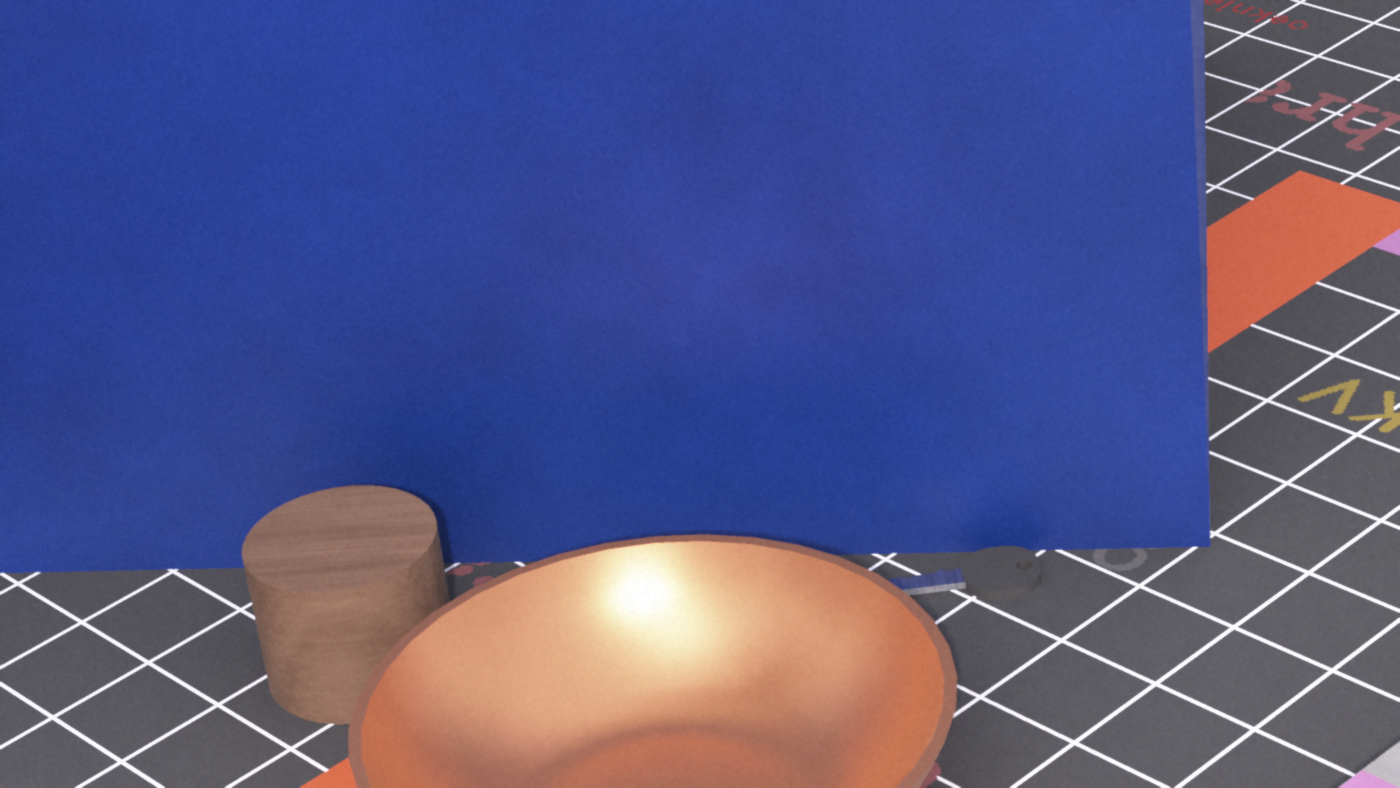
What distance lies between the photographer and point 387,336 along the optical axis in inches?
34.19

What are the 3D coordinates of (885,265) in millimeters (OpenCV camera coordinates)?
(45, -31, 841)

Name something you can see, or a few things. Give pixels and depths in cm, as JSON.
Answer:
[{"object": "cylinder", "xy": [339, 591], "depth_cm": 82.5}]

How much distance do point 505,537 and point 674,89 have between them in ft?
0.458

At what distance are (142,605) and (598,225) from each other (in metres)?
0.165

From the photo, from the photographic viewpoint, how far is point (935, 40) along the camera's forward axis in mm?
808

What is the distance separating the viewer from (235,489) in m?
0.899

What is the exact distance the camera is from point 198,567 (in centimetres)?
91.3

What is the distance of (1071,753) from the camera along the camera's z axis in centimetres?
80.4

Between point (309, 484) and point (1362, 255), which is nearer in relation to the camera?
point (309, 484)

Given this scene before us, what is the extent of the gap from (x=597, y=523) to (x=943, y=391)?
9.9 centimetres

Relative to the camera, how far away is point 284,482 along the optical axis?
895 mm

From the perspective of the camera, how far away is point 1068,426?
2.816 feet

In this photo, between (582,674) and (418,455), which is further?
(418,455)

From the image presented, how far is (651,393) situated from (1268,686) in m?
0.171

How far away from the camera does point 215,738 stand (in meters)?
0.845

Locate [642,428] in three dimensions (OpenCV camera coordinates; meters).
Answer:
(-0.015, 0.009, 0.874)
